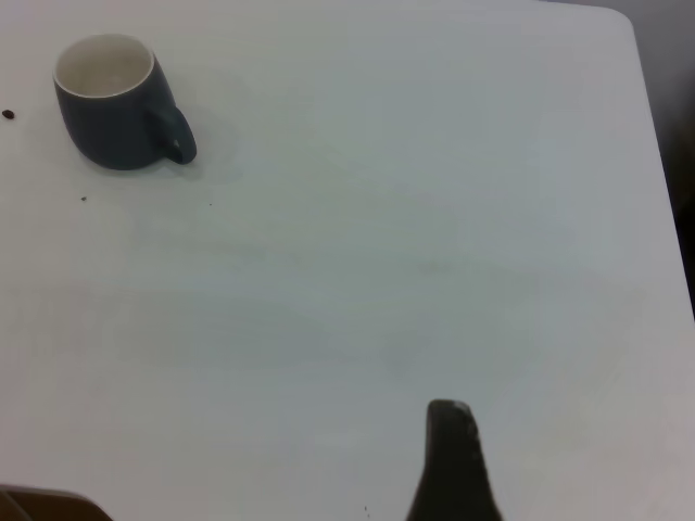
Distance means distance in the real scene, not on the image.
The vector from point (87,424) to point (578,249) has a length of 41.6 cm.
Looking at point (655,502) and point (387,170), what sits nearer the lens is point (655,502).
In terms of distance to the camera, between point (614,62) and point (247,424) the larger belongs to point (614,62).
From the lens, point (436,286) is about 54.7 cm away.
Point (87,424) is at a depth of 47.9 cm.
The distance from the camera to point (578,249) is 56.9 cm.
